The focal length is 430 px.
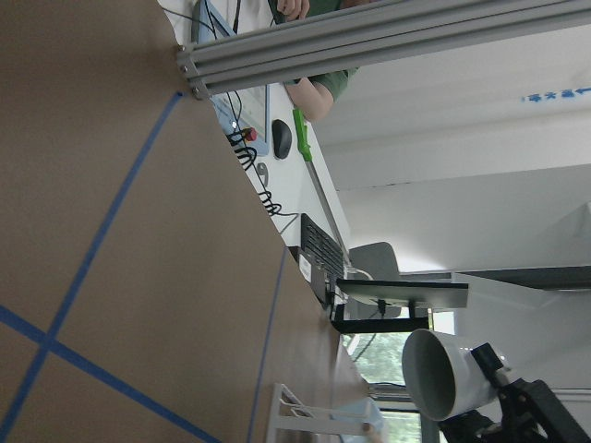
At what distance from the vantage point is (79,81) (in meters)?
0.411

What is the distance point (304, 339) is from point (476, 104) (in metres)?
1.977

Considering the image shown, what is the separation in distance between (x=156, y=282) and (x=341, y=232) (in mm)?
1306

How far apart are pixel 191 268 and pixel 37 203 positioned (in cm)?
23.0

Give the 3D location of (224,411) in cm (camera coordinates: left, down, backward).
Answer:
(9.9, 26.1, -59.9)

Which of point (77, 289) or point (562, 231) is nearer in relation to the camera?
point (77, 289)

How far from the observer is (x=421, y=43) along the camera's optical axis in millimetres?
493

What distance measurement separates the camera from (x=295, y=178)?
128.8 centimetres

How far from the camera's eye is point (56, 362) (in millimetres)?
362

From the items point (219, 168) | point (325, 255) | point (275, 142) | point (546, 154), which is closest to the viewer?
point (219, 168)

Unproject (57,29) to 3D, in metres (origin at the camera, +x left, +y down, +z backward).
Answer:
(0.218, -0.178, -0.390)

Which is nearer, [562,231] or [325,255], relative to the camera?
[325,255]

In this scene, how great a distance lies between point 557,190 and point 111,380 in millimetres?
2442

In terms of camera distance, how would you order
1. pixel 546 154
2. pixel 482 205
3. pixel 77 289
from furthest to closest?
pixel 482 205
pixel 546 154
pixel 77 289

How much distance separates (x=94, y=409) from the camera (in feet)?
1.292

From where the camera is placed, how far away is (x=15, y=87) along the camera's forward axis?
13.68 inches

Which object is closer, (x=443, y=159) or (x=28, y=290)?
(x=28, y=290)

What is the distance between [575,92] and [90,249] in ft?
8.308

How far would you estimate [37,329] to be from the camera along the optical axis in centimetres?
34.9

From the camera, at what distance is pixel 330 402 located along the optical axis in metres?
1.037

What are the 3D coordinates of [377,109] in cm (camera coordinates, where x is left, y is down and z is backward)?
(-52.0, -73.5, -275.0)

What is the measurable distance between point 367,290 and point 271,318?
41.8 centimetres

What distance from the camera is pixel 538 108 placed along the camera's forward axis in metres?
2.281
